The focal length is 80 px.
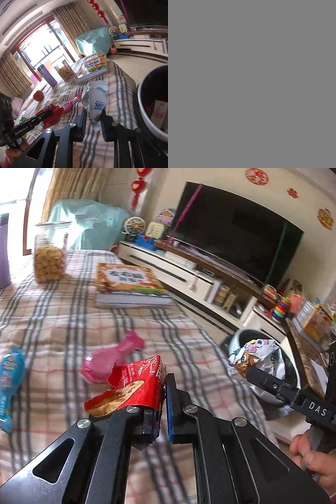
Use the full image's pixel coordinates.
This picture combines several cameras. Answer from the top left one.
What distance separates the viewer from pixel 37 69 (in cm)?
52.4

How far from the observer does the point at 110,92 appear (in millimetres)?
204

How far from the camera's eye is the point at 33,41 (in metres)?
2.459

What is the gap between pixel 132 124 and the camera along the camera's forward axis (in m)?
0.108

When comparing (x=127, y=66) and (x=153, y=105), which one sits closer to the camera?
(x=153, y=105)

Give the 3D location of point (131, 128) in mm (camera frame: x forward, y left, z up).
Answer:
(103, -81, -77)

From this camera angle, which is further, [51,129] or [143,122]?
[143,122]

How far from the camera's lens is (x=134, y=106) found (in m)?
0.145

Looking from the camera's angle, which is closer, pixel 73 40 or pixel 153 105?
pixel 153 105

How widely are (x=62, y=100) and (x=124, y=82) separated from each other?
0.260 meters

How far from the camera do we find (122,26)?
118.4 cm

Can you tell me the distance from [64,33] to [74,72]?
2235mm

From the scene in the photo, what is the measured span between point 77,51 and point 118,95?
2492 millimetres

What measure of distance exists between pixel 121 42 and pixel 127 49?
0.194 metres

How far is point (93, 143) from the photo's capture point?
0.133 meters

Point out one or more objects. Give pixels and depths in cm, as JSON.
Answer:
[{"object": "crumpled white snack wrapper", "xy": [97, 98], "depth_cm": 8.9}]

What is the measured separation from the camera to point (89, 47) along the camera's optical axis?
5.872ft

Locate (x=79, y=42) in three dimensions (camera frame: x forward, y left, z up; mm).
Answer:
(2082, 165, 1205)
